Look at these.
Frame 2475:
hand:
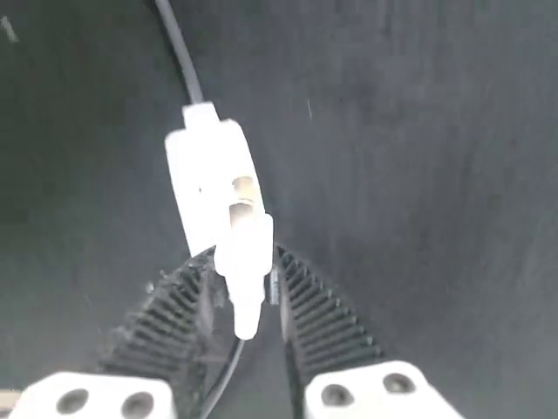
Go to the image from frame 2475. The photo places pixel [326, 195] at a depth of 16.8 centimeters.
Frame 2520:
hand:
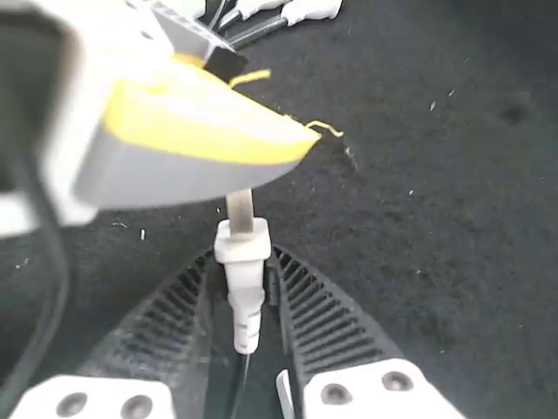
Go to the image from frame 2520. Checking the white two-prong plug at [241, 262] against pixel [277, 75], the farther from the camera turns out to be pixel [277, 75].
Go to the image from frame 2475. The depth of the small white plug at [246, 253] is 11.7 centimeters.
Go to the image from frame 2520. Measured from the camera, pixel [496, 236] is 21.7 centimeters away.
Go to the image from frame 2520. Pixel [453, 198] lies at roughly 22.1 centimeters from the camera.
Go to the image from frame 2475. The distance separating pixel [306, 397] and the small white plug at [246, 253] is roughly 5.0 centimeters.
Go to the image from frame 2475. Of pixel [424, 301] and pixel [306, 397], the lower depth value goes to pixel [306, 397].
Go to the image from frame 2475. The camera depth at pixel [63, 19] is 13.6 centimeters.
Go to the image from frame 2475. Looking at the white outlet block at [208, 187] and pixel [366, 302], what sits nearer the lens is the white outlet block at [208, 187].
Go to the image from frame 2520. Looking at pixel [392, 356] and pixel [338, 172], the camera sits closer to pixel [392, 356].
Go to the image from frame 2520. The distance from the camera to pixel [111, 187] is 6.7 centimeters.
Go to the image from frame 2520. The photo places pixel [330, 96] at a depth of 23.2 centimeters.
